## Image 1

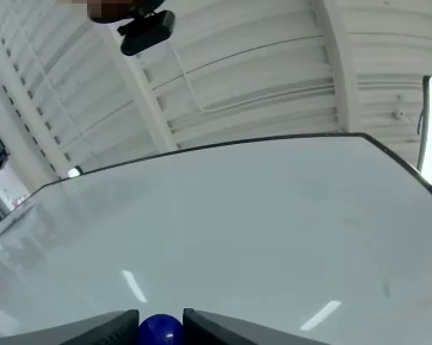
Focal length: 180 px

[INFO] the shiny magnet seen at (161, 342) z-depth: 64 mm
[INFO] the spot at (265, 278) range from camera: 137 mm
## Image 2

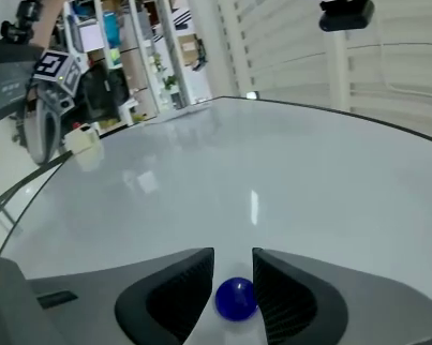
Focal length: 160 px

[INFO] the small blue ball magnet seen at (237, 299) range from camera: 97 mm
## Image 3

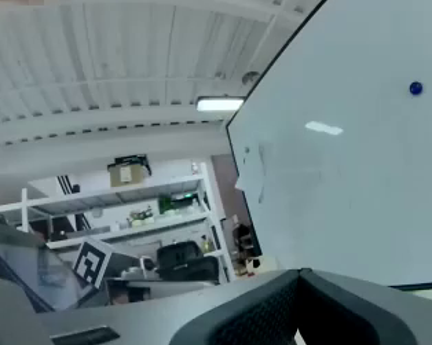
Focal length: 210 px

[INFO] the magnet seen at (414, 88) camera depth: 294 mm
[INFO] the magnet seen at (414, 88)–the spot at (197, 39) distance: 2130 mm
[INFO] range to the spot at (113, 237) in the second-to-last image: 184 mm
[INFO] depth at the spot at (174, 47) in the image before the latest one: 1923 mm
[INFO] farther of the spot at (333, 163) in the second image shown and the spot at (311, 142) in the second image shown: the spot at (311, 142) in the second image shown
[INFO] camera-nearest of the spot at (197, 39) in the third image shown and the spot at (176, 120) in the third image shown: the spot at (197, 39) in the third image shown
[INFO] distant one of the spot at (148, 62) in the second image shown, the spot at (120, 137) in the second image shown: the spot at (148, 62) in the second image shown
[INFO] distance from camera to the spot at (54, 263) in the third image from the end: 167 mm
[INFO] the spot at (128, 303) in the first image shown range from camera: 119 mm
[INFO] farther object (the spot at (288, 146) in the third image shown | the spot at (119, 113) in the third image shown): the spot at (119, 113) in the third image shown
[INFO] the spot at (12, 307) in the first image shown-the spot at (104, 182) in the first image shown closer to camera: the spot at (12, 307) in the first image shown
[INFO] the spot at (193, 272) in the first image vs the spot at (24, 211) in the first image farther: the spot at (24, 211) in the first image
